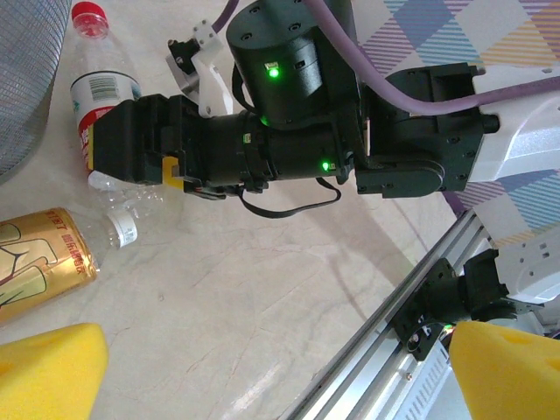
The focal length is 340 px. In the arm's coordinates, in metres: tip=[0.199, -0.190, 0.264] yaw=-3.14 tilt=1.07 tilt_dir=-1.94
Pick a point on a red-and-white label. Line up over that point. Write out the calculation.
Red-and-white label: pixel (98, 92)
Going straight down, the gripper lands at: (109, 379)
Error right in the image ≈ -0.068 m
Error up in the image ≈ 0.219 m
Image right, in the arm's axes = (cos(yaw), sin(yaw)) = (cos(-3.14), sin(-3.14)) = (-1.000, -0.002)
Image up, in the arm's axes = (-sin(yaw), cos(yaw)) = (0.002, -1.000)
Move = error right · image right + error up · image up = -0.068 · (-1.000, -0.002) + 0.219 · (0.002, -1.000) = (0.068, -0.219) m
Goal = tip + move = (0.199, -0.190) + (0.068, -0.219) = (0.267, -0.409) m
Distance to move = √(0.068² + (-0.219)²) = 0.229 m
Lined up to begin with (within 0.02 m)? 0.229 ≥ 0.02, so no
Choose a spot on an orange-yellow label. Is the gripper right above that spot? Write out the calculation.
Orange-yellow label: pixel (45, 257)
Going straight down, the gripper lands at: (109, 379)
Error right in the image ≈ -0.066 m
Error up in the image ≈ 0.069 m
Image right, in the arm's axes = (cos(yaw), sin(yaw)) = (cos(-3.14), sin(-3.14)) = (-1.000, -0.002)
Image up, in the arm's axes = (-sin(yaw), cos(yaw)) = (0.002, -1.000)
Move = error right · image right + error up · image up = -0.066 · (-1.000, -0.002) + 0.069 · (0.002, -1.000) = (0.066, -0.069) m
Goal = tip + move = (0.199, -0.190) + (0.066, -0.069) = (0.265, -0.259) m
Distance to move = √(0.066² + (-0.069)²) = 0.095 m
Lined up (within 0.02 m)? 0.095 ≥ 0.02, so no
